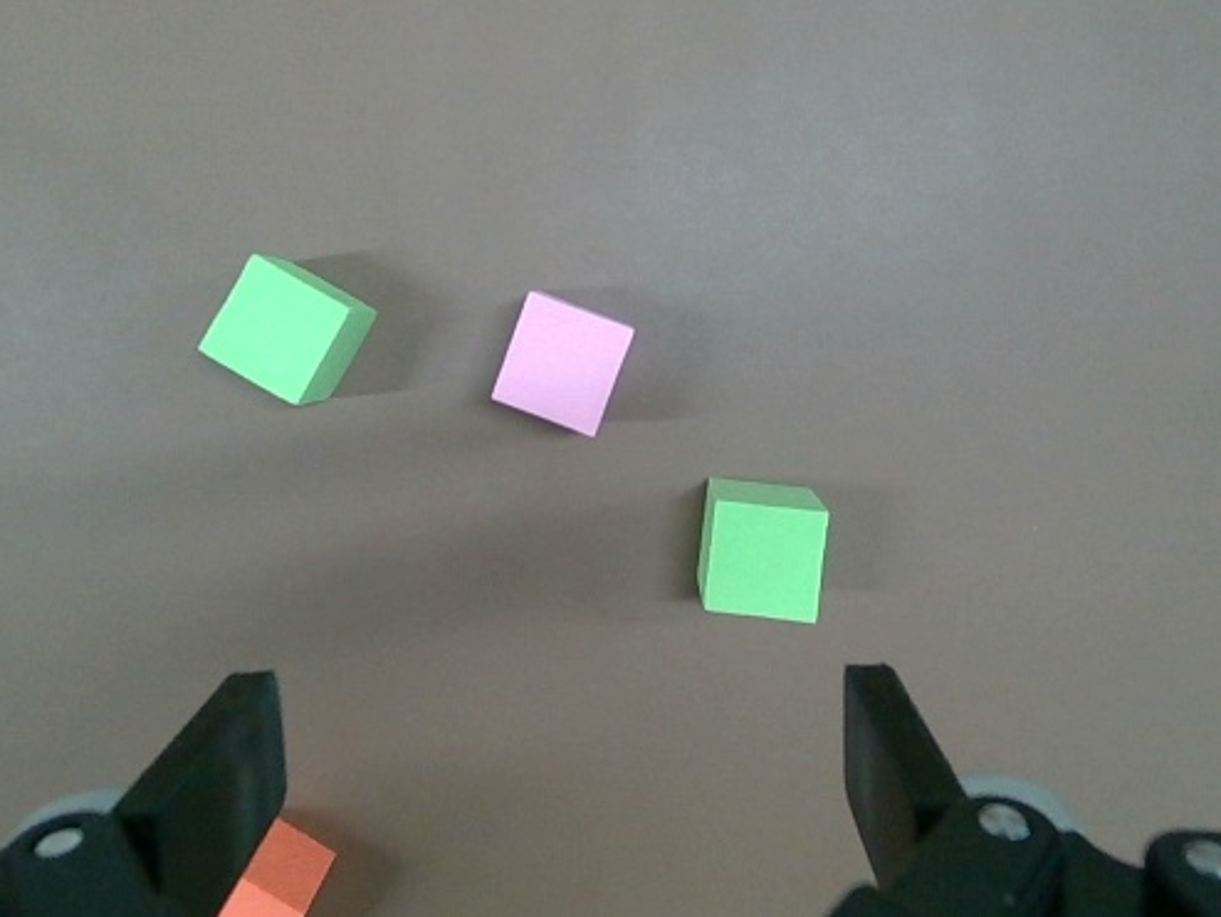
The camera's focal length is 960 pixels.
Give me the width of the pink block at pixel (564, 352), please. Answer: ~2.3 in
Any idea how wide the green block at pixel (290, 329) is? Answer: ~2.8 in
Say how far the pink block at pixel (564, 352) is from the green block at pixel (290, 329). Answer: ~5.7 in
